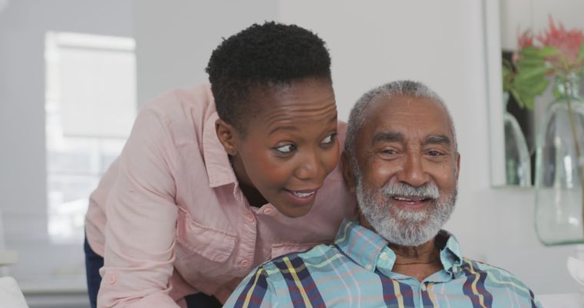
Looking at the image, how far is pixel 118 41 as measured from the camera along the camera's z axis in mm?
4736

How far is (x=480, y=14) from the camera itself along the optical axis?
9.14 ft

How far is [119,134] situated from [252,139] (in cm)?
350

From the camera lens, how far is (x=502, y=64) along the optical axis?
2.76 metres

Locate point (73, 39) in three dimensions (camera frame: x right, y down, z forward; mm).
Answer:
(-1159, -606, 4625)

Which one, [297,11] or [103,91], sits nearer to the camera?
[297,11]

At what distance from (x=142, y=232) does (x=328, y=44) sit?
1262 mm

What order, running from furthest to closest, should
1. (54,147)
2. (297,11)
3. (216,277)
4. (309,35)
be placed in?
(54,147) → (297,11) → (216,277) → (309,35)

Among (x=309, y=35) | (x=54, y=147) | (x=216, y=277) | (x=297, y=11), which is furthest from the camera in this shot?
(x=54, y=147)

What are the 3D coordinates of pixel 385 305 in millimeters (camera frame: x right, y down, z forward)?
(158, 254, 1437)

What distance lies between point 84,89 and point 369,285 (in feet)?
11.4

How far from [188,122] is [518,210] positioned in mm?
1575

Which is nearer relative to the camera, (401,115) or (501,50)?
(401,115)

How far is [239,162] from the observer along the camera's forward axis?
147 cm

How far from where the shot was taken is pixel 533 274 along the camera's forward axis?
8.10 feet

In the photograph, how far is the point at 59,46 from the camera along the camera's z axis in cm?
460

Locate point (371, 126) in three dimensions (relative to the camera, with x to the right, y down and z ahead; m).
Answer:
(0.14, -0.05, 1.57)

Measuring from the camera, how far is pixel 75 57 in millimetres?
4638

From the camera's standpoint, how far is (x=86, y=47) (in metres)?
4.66

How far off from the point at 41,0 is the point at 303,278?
350cm

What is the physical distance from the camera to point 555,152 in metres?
2.64

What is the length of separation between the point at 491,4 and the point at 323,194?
1.41 m
